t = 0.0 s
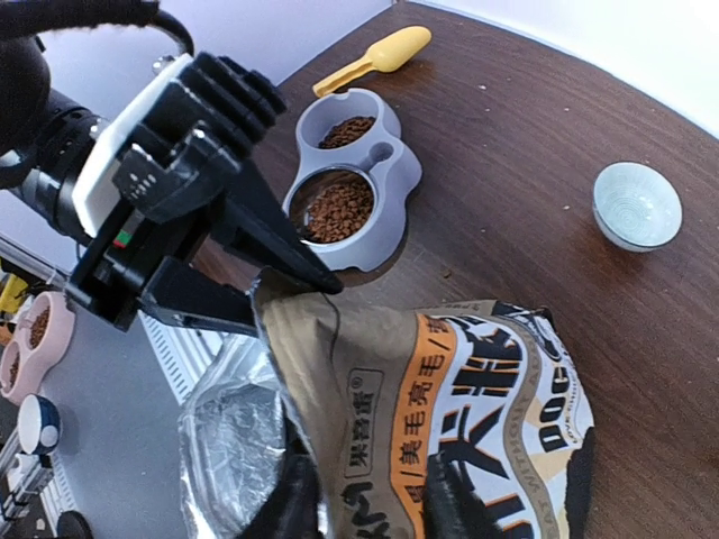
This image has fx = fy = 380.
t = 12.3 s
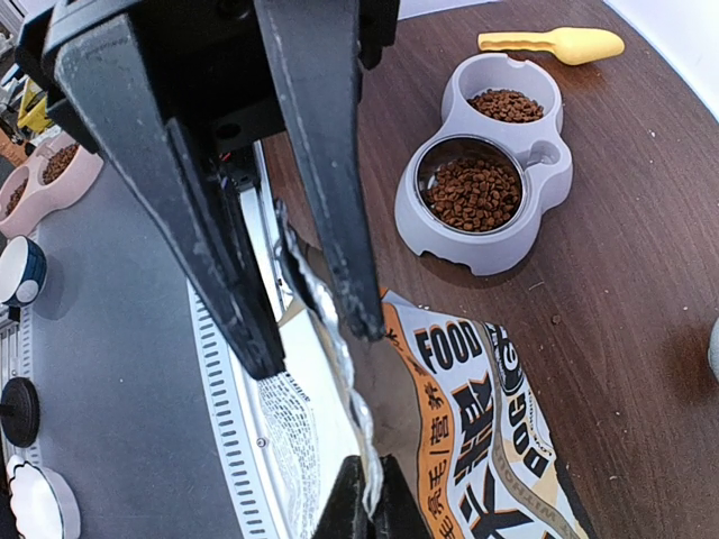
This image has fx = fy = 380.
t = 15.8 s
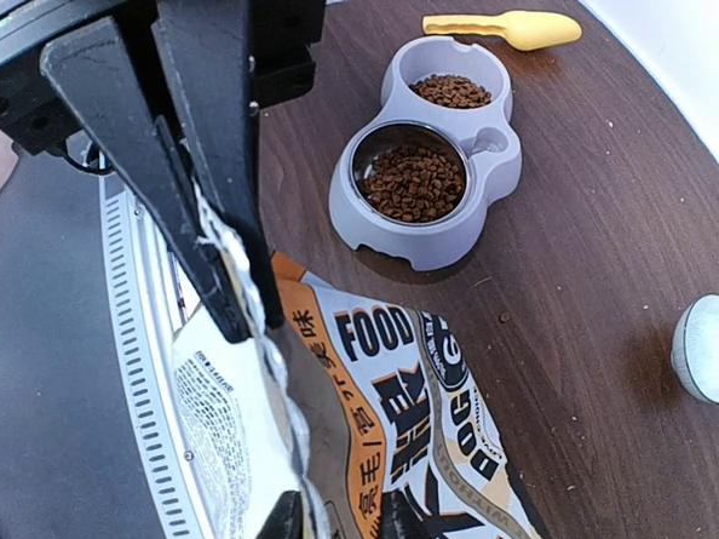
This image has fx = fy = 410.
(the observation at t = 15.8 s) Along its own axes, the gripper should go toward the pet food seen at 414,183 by 7 centimetres to the right and 3 centimetres up.
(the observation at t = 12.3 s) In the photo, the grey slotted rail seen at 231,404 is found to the left of the gripper.
